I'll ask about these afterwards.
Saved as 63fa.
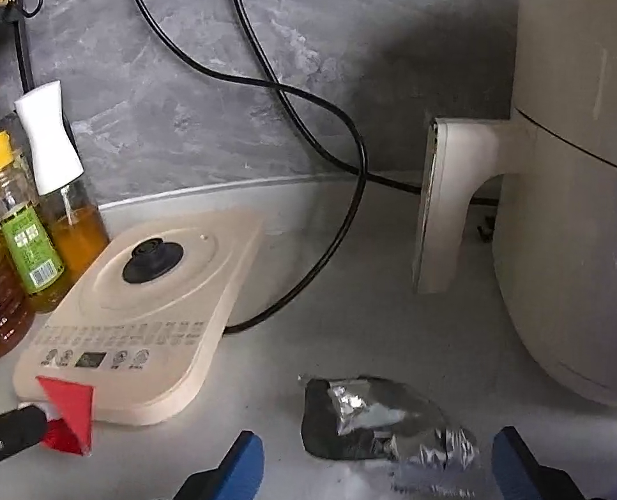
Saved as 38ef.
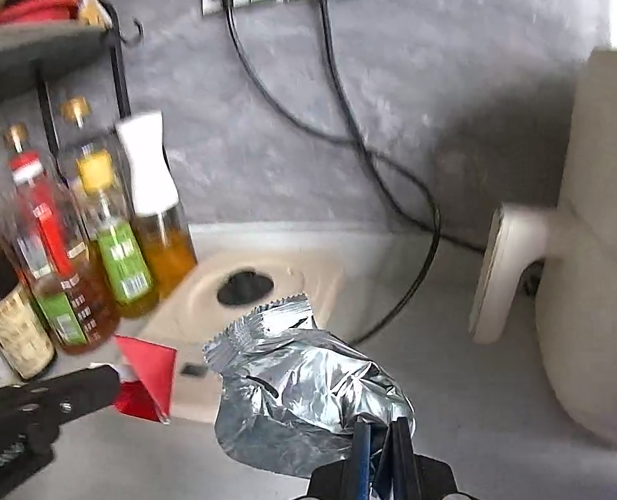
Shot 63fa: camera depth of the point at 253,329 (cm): 26
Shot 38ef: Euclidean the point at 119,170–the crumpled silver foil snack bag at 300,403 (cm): 36
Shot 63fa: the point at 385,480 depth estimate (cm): 16
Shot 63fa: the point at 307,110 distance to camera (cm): 33
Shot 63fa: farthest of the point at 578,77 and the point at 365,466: point at 365,466
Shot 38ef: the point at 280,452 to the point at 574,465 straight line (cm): 21
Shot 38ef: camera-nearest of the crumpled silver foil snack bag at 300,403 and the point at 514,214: crumpled silver foil snack bag at 300,403
